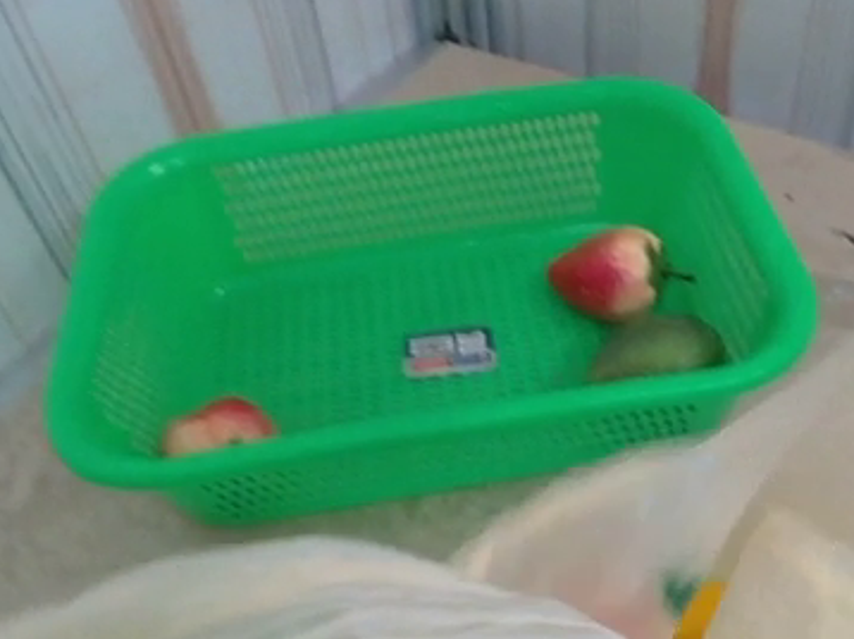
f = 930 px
[request] If the robot grabbed at the view's centre and missed the red-green apple, which way should the next attempt move, right or left?
a: left
b: right
[reply] b: right
[request] If a horizontal line sweeps up the photo from its bottom edge, which would it touch first, the red-green apple or the red fruit at (213, 427)?
a: the red fruit
b: the red-green apple
[reply] a: the red fruit
[request] If you slide a sheet of paper down over the printed photo from its top edge, which of the red fruit at (213, 427) or the red-green apple gets hidden first?
a: the red fruit
b: the red-green apple
[reply] b: the red-green apple
[request] Which direction, left or right as seen by the camera, moves the red fruit at (213, 427) horizontally farther from the red-green apple?
a: right
b: left
[reply] b: left
[request] In a frame centered on the red fruit at (213, 427) with image x pointing right, is the x coordinate of the dark green fruit at (664, 346) positive or negative?
a: negative
b: positive
[reply] b: positive
